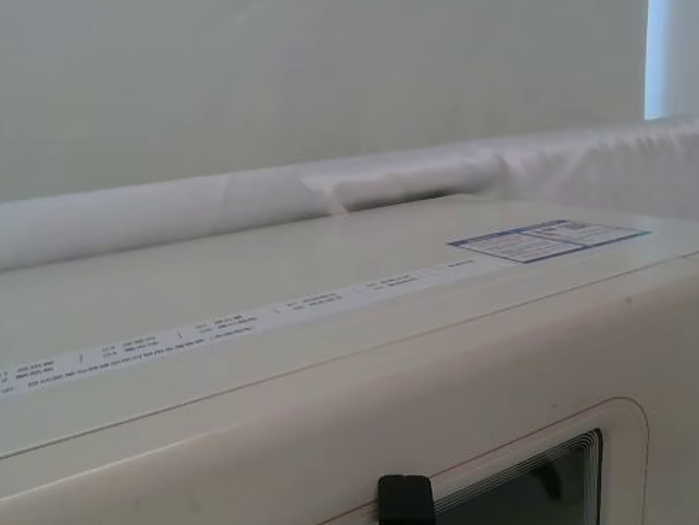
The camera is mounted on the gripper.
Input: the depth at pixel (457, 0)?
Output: 63.7 cm
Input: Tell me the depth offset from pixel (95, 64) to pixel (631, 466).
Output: -25.0 cm
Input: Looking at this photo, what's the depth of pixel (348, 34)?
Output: 57.8 cm
